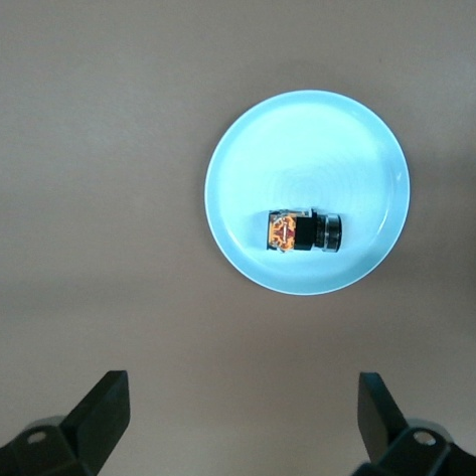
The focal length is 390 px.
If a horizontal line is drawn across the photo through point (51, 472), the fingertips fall above it.
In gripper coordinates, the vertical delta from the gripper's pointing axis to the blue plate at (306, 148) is 134 mm up.
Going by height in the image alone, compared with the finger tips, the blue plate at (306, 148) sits higher.
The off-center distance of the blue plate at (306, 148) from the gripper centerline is 45 mm to the right.
